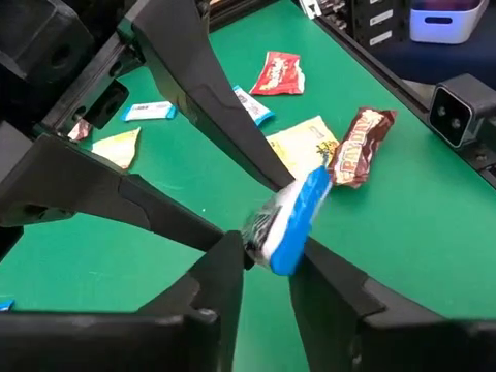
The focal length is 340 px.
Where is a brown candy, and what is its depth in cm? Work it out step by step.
Location: (348, 168)
Edges: (344, 138), (374, 153)
Span in pixels = √((374 − 344)² + (153 − 138)²) = 34 px
Real span ≈ 3.1 cm
Distance = focal length × real span ÷ span in pixels = 340 × 3.1 ÷ 34 = 31.0 cm
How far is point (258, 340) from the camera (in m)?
0.255
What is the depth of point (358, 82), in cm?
39.1
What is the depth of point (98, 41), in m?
0.110
